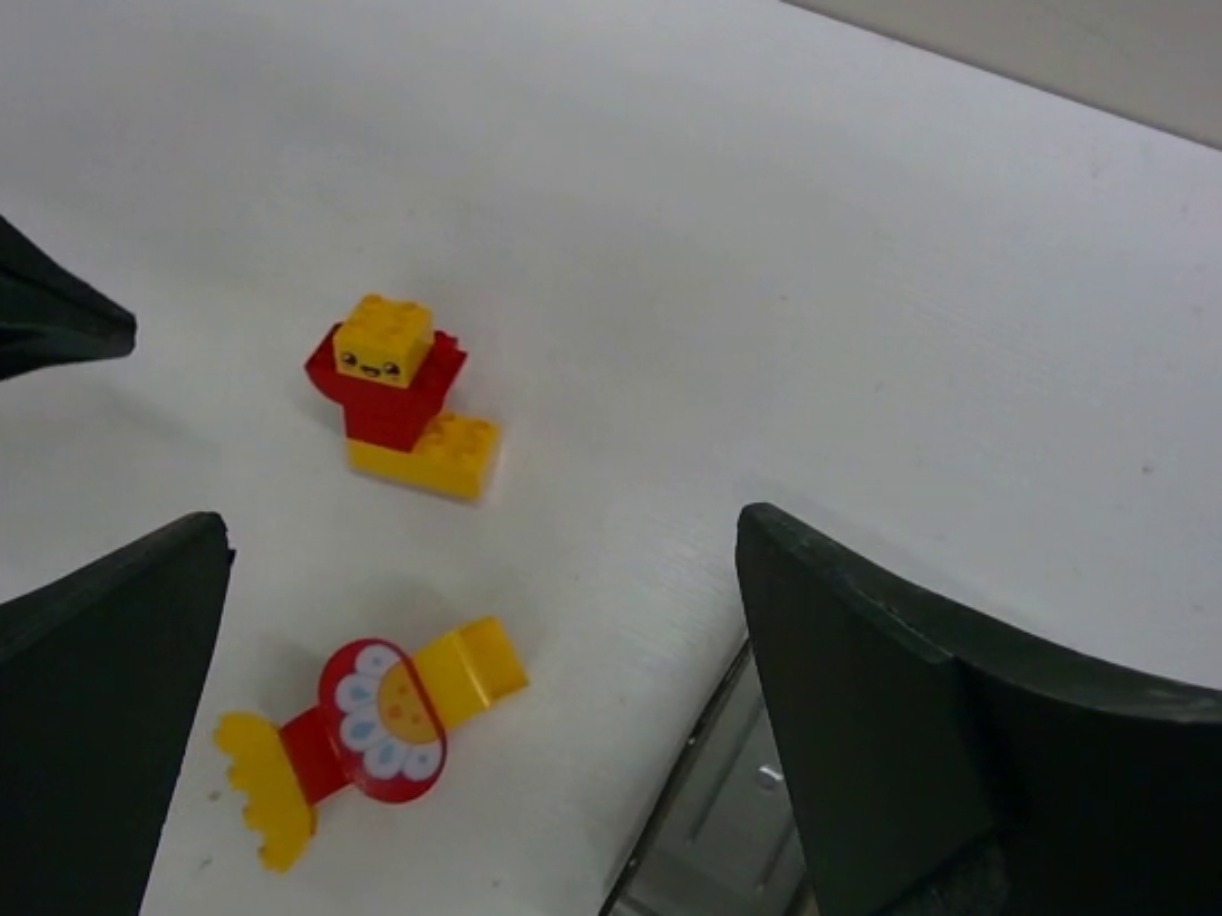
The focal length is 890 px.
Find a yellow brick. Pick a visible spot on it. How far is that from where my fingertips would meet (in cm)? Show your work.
Where the fingertips would meet: pixel (480, 527), depth ≈ 14.9 cm
Yellow brick: pixel (385, 338), depth ≈ 35.5 cm
Ahead = object depth - fingertip depth = 35.5 - 14.9 = 20.6 cm
Right of the fingertips ≈ -4.5 cm
Down from the fingertips ≈ -4.9 cm
Straight-line distance = √(ahead² + right² + down²) = √(20.6² + (-4.5)² + (-4.9)²) = 21.6 cm
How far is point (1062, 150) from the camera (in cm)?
43.5
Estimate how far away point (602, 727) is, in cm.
37.9
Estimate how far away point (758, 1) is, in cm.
47.9
